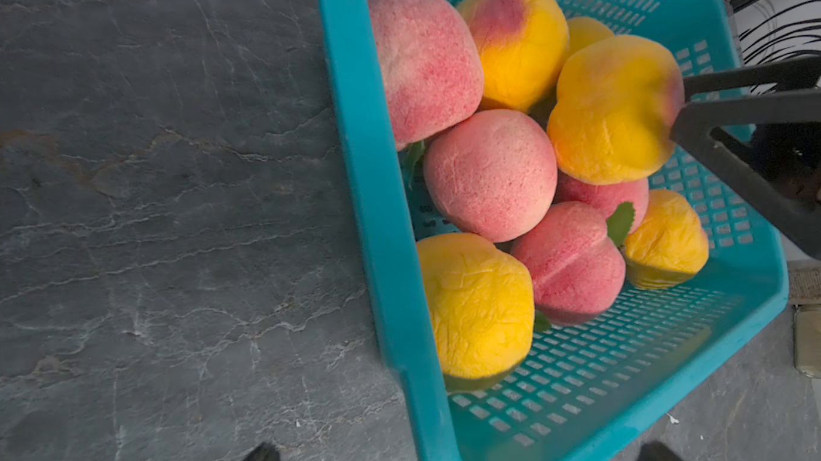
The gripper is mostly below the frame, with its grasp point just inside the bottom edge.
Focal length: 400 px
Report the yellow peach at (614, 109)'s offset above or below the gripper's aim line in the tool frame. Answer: Up 0.047 m
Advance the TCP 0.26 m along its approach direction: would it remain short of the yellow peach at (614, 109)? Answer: No
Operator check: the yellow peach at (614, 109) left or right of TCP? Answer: right
